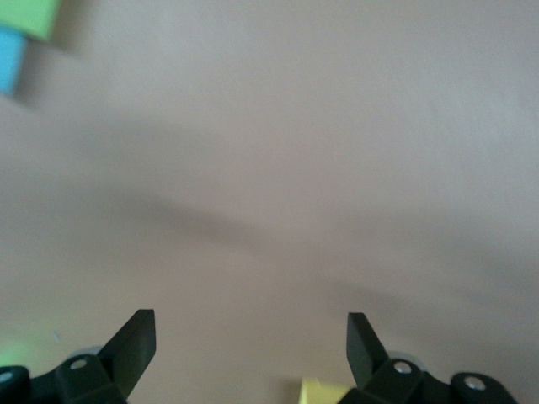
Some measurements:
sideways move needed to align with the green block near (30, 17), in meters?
left 0.201
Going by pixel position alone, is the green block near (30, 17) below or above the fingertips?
above
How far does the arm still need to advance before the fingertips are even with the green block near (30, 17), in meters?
0.139
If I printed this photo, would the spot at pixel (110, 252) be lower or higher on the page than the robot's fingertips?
higher
